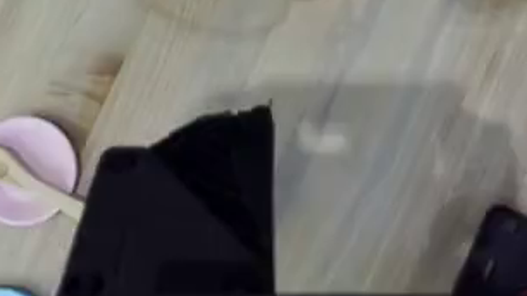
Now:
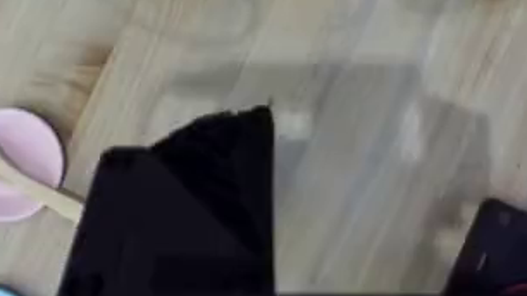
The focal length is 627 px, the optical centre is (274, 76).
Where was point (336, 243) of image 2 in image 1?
[342, 249]
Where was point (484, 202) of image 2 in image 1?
[491, 208]
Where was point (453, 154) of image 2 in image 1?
[459, 160]
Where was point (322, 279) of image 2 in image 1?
[328, 284]
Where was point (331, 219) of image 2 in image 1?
[337, 225]
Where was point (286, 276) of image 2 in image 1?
[289, 278]
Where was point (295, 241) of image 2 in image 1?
[301, 247]
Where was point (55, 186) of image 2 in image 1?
[69, 192]
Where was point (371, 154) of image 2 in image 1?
[376, 160]
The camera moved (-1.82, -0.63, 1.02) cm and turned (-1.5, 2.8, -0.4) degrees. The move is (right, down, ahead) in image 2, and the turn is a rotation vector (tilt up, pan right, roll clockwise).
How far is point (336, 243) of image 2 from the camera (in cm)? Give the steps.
Match in image 1: (342, 249)
Lens distortion: small
Corrected for the turn = (342, 249) rotated by (1.5, -2.8, 0.4) degrees = (310, 231)
Shift in x = 310 − 336 = -26 px
Pixels from centre = 310 − 274 = 36 px
Depth = (focal length × move right − pixels from centre × move ahead) / shift = (627 × (-1.82) − 36 × 1.02) / (-26) = (-1141.14 − 36.72) / (-26) = -1177.86 / (-26) = 45.3 cm
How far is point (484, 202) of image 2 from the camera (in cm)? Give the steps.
Match in image 1: (491, 208)
Lens distortion: small
Corrected for the turn = (491, 208) rotated by (1.5, -2.8, 0.4) degrees = (455, 190)
Shift in x = 455 − 484 = -29 px
Pixels from centre = 455 − 274 = 181 px
Depth = (focal length × move right − pixels from centre × move ahead) / shift = (627 × (-1.82) − 181 × 1.02) / (-29) = (-1141.14 − 184.62) / (-29) = -1325.76 / (-29) = 45.7 cm
